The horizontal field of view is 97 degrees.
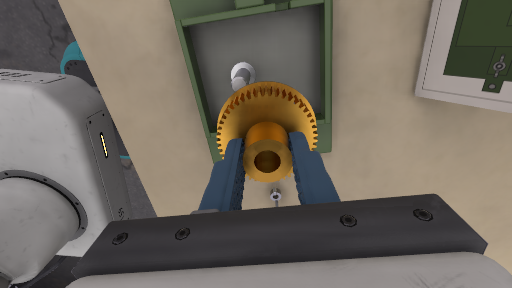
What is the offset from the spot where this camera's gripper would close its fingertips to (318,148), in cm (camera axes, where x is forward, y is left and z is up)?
(13.5, -7.4, -0.3)

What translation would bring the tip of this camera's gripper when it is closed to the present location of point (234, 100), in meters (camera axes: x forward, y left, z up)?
(0.000, 0.023, 0.034)

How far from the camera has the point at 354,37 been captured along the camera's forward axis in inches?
9.62

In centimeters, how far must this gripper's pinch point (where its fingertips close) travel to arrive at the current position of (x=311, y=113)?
4.6

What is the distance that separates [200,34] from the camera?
0.234 meters

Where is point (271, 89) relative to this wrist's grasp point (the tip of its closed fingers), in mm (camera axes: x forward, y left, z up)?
(-1, -3, 41)

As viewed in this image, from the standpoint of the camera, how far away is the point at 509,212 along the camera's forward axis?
1.145 ft

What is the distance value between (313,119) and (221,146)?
0.071 m

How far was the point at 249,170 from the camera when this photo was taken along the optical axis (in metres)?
0.148

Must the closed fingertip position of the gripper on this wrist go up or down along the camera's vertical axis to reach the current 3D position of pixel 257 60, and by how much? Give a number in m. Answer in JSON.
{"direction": "up", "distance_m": 0.092}

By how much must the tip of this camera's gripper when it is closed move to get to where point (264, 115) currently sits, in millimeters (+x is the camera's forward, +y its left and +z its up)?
(-3, 2, 22)

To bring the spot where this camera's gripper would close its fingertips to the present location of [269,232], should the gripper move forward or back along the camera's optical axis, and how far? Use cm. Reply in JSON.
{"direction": "back", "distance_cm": 9.6}

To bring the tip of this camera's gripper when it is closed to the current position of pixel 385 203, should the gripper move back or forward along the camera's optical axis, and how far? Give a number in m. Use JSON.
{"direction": "back", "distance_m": 0.093}

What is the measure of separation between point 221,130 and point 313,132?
6.7 centimetres

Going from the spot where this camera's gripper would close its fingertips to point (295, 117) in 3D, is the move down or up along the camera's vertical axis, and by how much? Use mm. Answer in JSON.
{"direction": "up", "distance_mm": 21}

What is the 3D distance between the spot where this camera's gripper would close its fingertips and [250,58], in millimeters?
124

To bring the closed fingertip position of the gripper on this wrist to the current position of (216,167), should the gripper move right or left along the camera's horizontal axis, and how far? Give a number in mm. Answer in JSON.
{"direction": "left", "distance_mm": 30}

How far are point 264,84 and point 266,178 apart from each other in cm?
6.9

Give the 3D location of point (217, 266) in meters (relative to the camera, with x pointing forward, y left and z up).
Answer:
(0.062, 0.010, -0.033)

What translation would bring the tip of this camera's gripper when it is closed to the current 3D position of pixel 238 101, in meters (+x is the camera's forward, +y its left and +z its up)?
(0.002, 0.021, 0.033)
